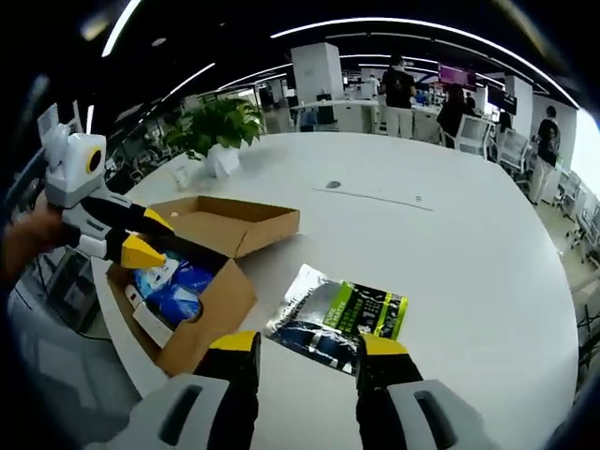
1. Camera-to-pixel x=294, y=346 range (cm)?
roughly 22 centimeters
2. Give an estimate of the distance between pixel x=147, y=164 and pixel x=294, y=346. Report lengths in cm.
roughly 615 centimeters
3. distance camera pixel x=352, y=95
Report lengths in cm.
roughly 397 centimeters
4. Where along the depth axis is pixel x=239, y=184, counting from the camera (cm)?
roughly 58 centimeters
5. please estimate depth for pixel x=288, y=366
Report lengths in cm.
roughly 20 centimeters
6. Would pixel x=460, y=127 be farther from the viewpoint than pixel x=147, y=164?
no
